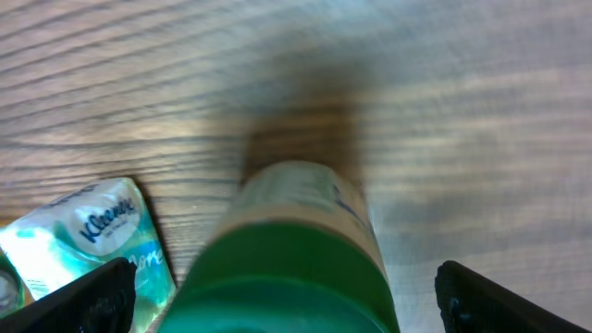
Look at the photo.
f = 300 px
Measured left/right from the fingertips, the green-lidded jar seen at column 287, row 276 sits 0.1 cm left.
